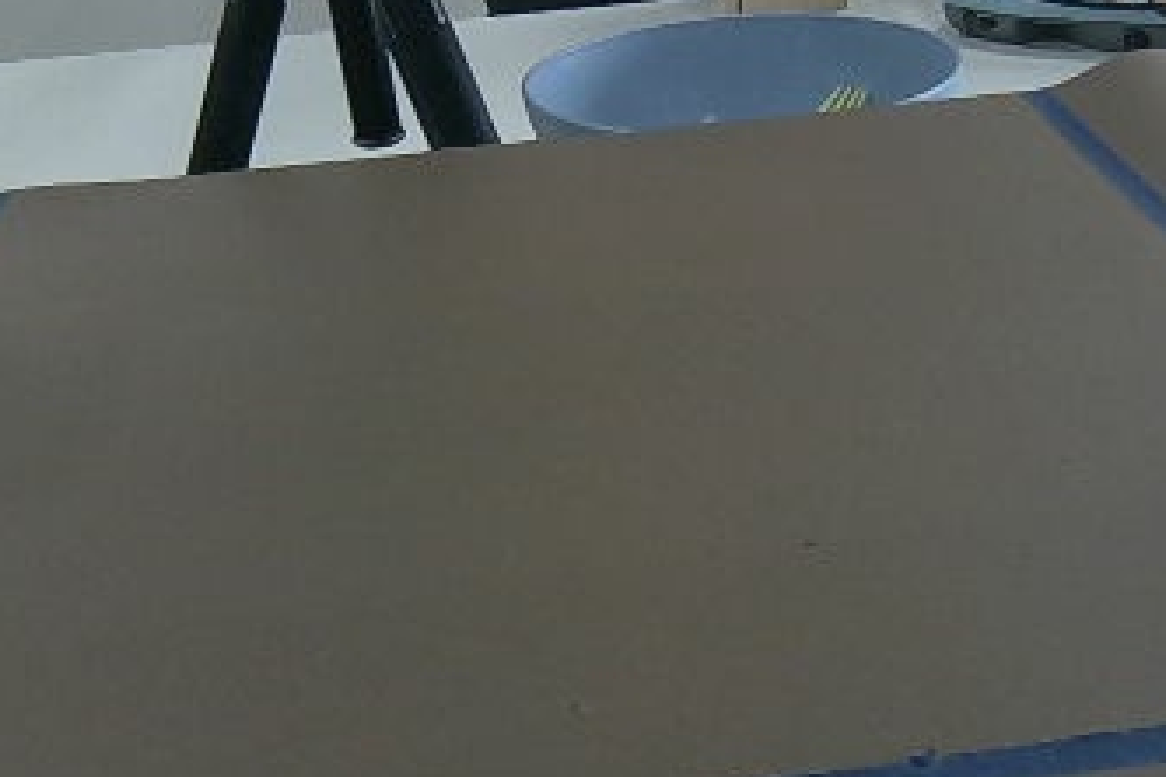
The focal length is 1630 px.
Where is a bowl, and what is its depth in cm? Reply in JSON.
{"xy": [740, 68], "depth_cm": 80.0}
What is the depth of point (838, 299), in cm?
47.5
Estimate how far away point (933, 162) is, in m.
0.577
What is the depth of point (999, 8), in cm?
108.5
